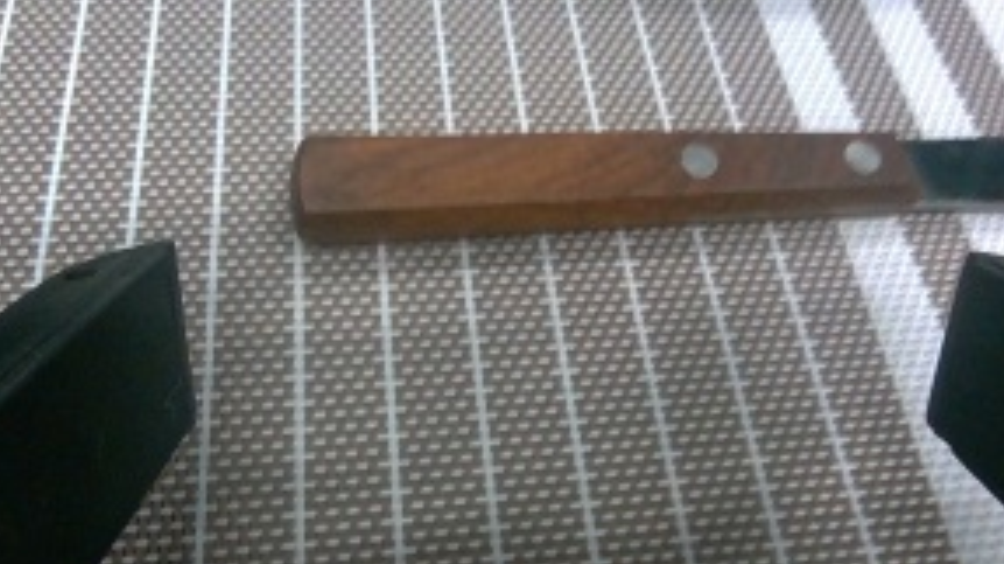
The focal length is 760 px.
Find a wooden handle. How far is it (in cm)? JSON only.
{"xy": [603, 180], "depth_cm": 11.6}
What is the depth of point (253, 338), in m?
0.11
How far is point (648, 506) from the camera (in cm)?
10.5
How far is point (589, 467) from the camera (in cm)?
10.7
